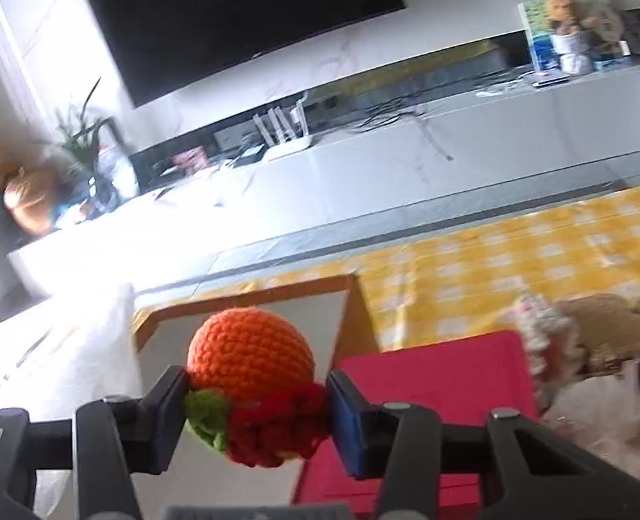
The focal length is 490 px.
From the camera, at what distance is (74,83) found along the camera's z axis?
2020 mm

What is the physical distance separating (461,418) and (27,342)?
217.9 cm

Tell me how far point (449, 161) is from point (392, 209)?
0.920 feet

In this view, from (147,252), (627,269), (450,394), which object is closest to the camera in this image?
(450,394)

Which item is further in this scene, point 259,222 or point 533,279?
point 259,222

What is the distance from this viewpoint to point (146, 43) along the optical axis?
5.876ft

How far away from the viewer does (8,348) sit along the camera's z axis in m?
1.928

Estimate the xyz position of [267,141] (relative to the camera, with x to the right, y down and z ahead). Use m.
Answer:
(-0.210, -0.483, 1.998)

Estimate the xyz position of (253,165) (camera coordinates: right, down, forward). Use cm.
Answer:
(-24.6, -35.3, 183.8)

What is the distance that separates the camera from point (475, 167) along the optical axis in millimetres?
1694

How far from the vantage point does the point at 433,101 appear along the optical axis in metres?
1.785

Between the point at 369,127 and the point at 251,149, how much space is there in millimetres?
512

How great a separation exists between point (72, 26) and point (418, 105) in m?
1.551

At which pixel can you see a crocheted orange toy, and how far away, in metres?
[249,353], 0.128 metres

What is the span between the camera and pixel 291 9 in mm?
1657

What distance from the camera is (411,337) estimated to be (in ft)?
1.586

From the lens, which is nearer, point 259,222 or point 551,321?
point 551,321

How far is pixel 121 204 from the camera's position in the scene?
6.917 feet
